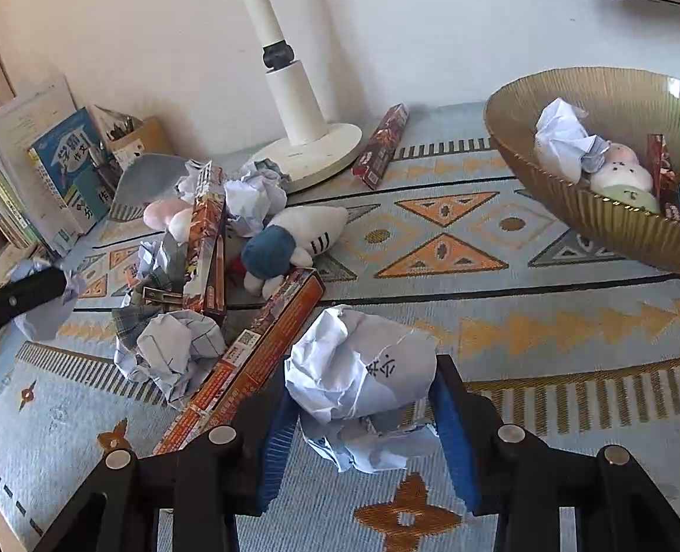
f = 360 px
Which is closer to where the photo was taken from, the surface at (281, 232) or the gold ribbed bowl seen at (623, 232)?
The gold ribbed bowl seen at (623, 232).
Which is closer to where the photo was taken from, the surface at (318, 532) or the surface at (453, 265)?
The surface at (318, 532).
Which is closer to where the photo was taken from, the surface at (116, 457) or the surface at (598, 353)?
The surface at (116, 457).
What's the camera depth reading for the surface at (440, 465)? (Unit: cm)
13.8 cm.
What's the depth of the surface at (602, 356) in this frame? (Unit: cm)
14.2 cm.
distance the surface at (602, 356) and the gold ribbed bowl seen at (623, 232)
(Unit: cm)
6.3 cm.
How far off is the surface at (281, 232) from the surface at (440, 465)? (Unit: cm)
17.1 cm.
